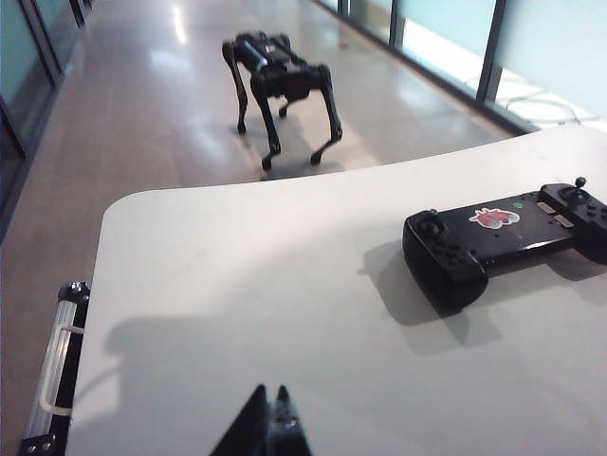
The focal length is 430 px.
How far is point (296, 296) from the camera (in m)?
0.41
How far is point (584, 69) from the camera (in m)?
1.71
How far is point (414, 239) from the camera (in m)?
0.42
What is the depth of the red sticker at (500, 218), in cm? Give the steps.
Real span: about 4.8 cm
Opposite edges: (470, 217), (518, 220)
Span in the image = sqrt((518 - 470)^2 + (220 - 217)^2) = 48 px
Depth = focal length * real span / span in the image = 430 * 4.8 / 48 = 43.0 cm
